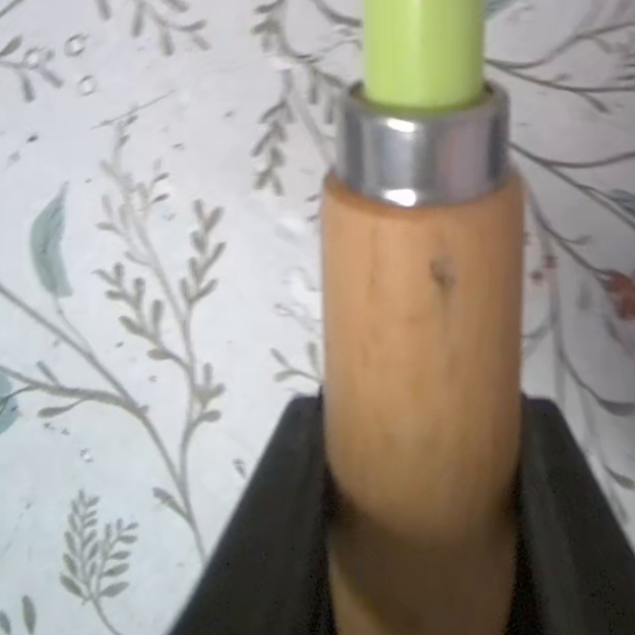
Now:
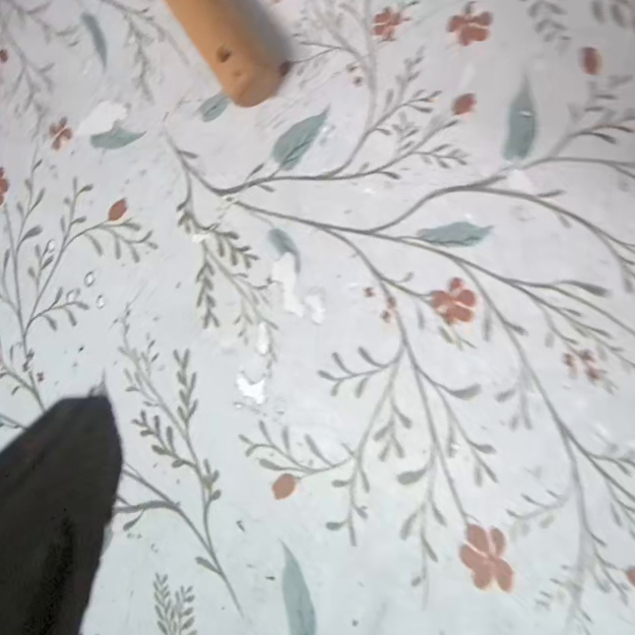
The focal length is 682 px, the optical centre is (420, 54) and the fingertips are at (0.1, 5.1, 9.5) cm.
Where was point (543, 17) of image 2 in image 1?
out of view
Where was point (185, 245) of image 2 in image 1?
[257, 64]
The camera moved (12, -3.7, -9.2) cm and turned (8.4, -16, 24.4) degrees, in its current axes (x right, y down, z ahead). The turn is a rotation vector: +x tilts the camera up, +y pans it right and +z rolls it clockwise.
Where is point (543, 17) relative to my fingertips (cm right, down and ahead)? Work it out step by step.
In image 1: out of view, so can't triangulate
Depth by eye ~ 25.6 cm
Right of the camera = (x - centre x) * depth / focal length = (543 - 420) * 25.6 / 682 = 4.6 cm
Down from the camera = (y - centre y) * depth / focal length = (17 - 54) * 25.6 / 682 = -1.4 cm
From the fingertips = (right, down, depth) - fingertips = (4.6, -1.4, 25.6) - (0.1, 5.1, 9.5) = (4.5, -6.5, 16.1) cm
Between the fingers? no
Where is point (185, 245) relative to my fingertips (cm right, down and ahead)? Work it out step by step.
In image 1: (257, 64)
Lens distortion: small
Without the rotation = (257, 64) rotated by (-8.4, 16, -24.4) degrees = (484, 188)
Shift in x = 484 - 185 = 299 px
Pixels from centre = 484 - 420 = 64 px
Depth = (focal length * move right - pixels from centre * move ahead) / shift = (682 * 12 - 64 * (-9.2)) / 299 = (8184 - (-588.8)) / 299 = 8772.8 / 299 = 29.3 cm
Right of the camera ~ -10.1 cm
Down from the camera ~ 7.7 cm
From the fingertips = (right, down, depth) - fingertips = (-10.1, 7.7, 29.3) - (0.1, 5.1, 9.5) = (-10.2, 2.6, 19.8) cm
Between the fingers? no
